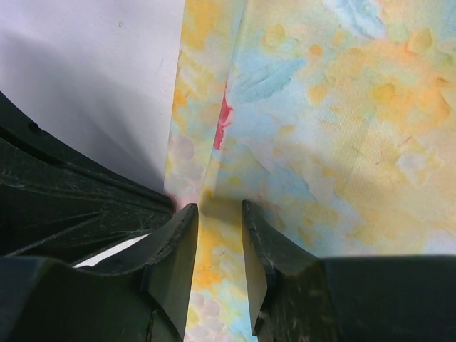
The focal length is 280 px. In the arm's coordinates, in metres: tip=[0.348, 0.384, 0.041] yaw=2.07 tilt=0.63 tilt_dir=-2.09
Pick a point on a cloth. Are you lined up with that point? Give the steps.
Cloth: pixel (314, 108)
Going straight down, the gripper lands at: (220, 208)
Error right in the image ≈ 0.044 m
Error up in the image ≈ 0.053 m
Image right, in the arm's axes = (cos(yaw), sin(yaw)) = (cos(2.07), sin(2.07)) = (-0.479, 0.878)
Image up, in the arm's axes = (-sin(yaw), cos(yaw)) = (-0.878, -0.479)
Move = error right · image right + error up · image up = 0.044 · (-0.479, 0.878) + 0.053 · (-0.878, -0.479) = (-0.068, 0.013) m
New position = tip + move = (0.348, 0.384) + (-0.068, 0.013) = (0.280, 0.397) m
Distance to move = √((-0.068)² + 0.013²) = 0.069 m
Lined up (within 0.02 m)? 0.069 ≥ 0.02, so no
